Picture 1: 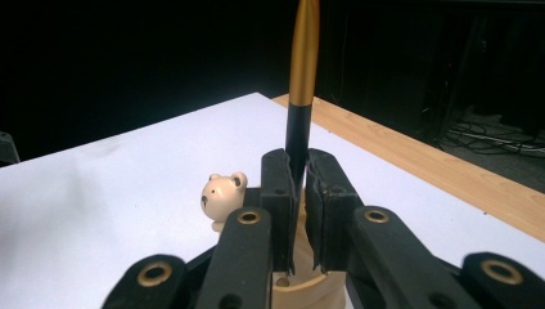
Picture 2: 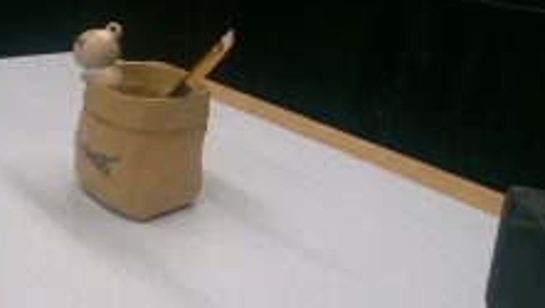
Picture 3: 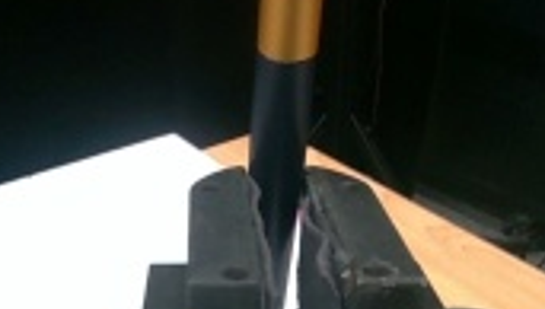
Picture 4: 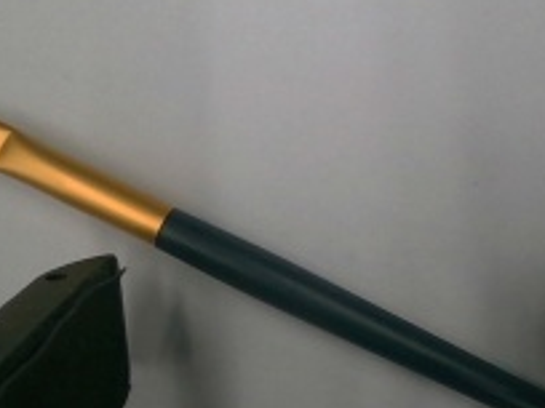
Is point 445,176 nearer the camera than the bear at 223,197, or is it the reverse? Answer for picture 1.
The bear at 223,197.
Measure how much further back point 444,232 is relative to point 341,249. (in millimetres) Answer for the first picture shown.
Roughly 160mm.
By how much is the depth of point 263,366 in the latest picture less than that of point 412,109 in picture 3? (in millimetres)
1569mm.
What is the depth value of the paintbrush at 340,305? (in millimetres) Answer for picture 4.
Roughly 99mm.
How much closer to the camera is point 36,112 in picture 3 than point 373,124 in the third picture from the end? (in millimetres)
969mm.
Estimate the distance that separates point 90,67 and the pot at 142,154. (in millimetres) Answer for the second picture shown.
Roughly 60mm.
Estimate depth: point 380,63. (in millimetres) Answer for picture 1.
Roughly 1439mm.
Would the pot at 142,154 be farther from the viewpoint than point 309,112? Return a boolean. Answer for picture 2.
False
